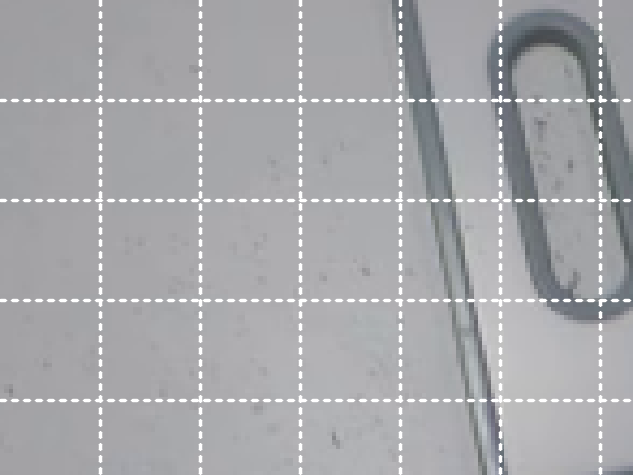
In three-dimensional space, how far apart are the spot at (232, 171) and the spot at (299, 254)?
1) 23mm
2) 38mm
2
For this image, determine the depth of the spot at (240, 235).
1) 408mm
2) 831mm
1
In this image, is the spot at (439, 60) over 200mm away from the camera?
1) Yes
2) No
1
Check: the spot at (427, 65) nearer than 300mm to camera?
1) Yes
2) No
2
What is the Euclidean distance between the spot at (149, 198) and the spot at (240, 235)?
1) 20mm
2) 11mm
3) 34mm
3
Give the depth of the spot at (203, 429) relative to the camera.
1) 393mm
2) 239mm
1
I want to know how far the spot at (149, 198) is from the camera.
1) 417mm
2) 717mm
1
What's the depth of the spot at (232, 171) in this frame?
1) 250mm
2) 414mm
2
